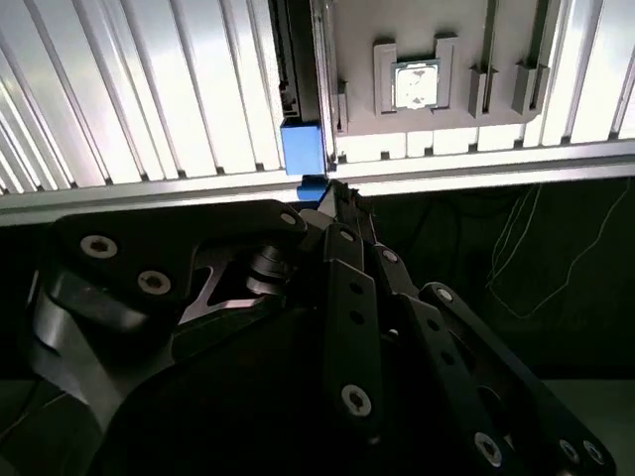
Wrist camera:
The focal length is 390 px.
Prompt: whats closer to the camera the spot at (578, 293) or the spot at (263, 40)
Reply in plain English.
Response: The spot at (263, 40) is the nearer one.

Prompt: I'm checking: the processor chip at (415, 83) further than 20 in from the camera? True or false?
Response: False

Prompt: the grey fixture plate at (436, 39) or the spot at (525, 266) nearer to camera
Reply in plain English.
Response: The grey fixture plate at (436, 39) is closest.

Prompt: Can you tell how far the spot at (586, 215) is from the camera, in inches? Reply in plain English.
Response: 52 in.

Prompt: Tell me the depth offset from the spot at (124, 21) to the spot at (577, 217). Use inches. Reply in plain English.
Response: 40 in more distance.

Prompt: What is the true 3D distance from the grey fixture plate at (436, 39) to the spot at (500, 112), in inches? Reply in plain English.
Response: Around 3 in.

